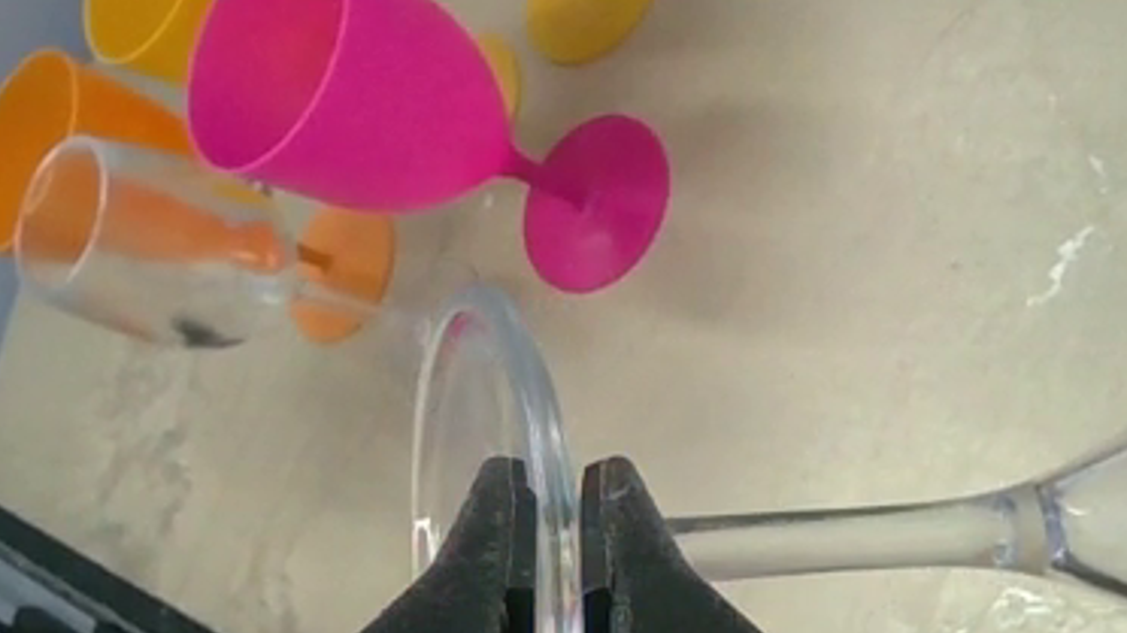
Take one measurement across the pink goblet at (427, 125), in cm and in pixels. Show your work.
True span ≈ 18.3 cm
Opposite edges: (209, 16), (654, 238)
Apparent span = √((654 − 209)² + (238 − 16)²) = 497 px
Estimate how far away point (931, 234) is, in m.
0.43
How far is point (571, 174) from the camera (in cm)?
54.3
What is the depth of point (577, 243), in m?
0.53
